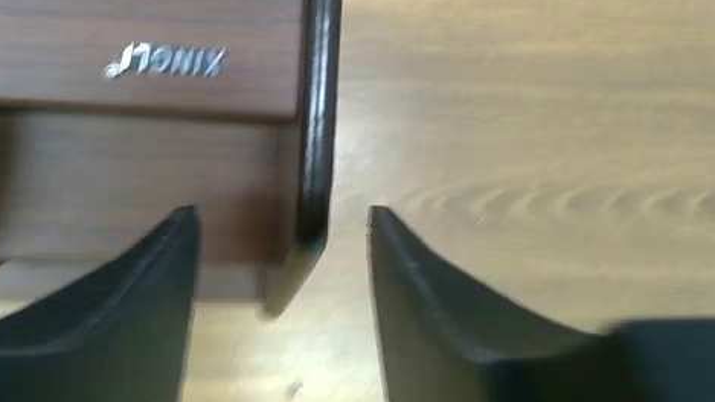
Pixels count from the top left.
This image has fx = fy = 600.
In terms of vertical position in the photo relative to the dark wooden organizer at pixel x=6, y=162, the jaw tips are further down.
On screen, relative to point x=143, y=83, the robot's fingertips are lower.
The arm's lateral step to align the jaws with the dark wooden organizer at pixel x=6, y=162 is 3 inches to the left.
